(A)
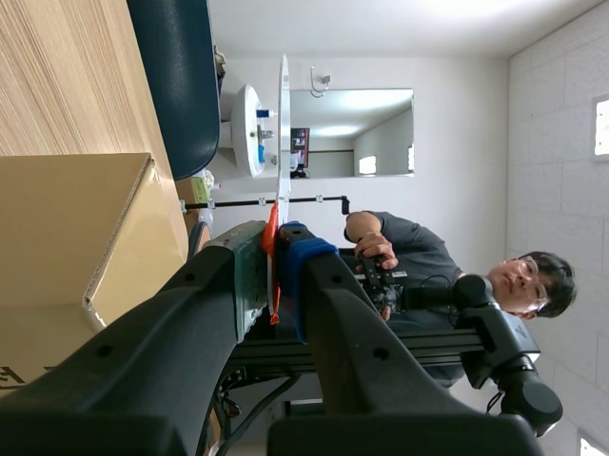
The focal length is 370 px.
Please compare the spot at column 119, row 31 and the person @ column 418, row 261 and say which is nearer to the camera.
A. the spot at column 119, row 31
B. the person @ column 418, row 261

A. the spot at column 119, row 31

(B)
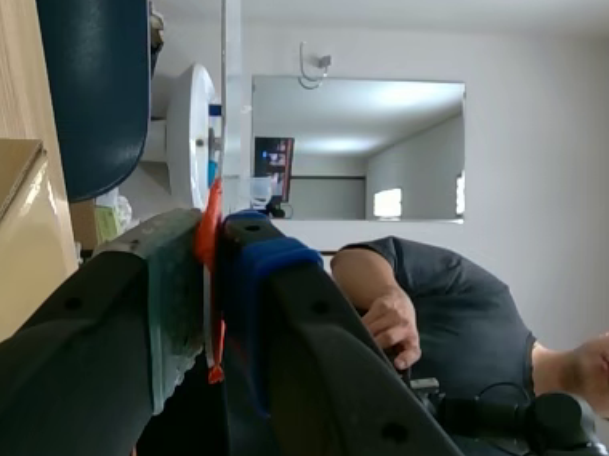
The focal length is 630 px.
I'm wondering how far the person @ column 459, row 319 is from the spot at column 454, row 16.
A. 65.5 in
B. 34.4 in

A. 65.5 in

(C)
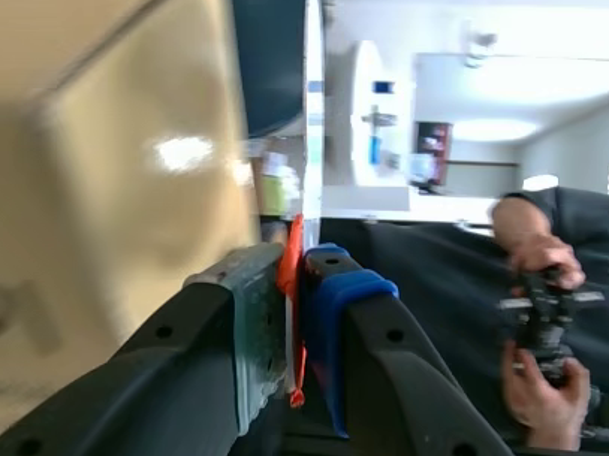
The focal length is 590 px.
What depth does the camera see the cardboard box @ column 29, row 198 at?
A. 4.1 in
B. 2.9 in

A. 4.1 in

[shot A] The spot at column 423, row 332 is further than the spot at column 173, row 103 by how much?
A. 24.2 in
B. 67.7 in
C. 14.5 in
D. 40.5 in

C. 14.5 in

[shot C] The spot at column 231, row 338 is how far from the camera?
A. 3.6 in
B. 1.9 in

A. 3.6 in

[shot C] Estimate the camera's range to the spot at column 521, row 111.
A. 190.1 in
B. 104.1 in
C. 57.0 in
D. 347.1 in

B. 104.1 in

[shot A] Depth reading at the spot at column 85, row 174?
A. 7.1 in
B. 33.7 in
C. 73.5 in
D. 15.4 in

A. 7.1 in

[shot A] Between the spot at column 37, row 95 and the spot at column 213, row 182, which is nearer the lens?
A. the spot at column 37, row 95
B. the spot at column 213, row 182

A. the spot at column 37, row 95

